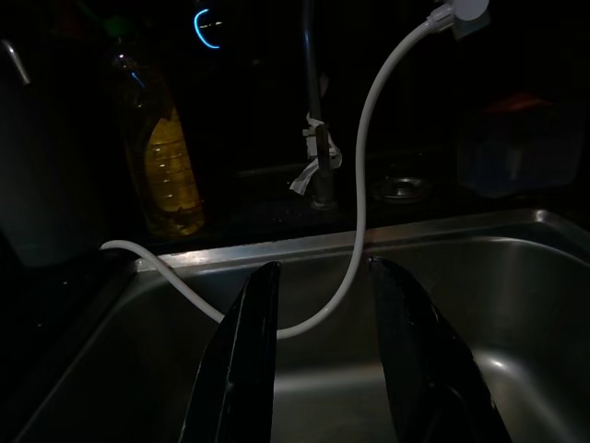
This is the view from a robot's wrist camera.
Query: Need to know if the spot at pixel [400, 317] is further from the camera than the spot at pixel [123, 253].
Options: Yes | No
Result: No
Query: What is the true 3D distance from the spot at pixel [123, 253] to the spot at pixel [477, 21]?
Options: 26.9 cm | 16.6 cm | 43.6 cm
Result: 43.6 cm
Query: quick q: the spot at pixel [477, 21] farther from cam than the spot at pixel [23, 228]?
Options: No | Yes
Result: No
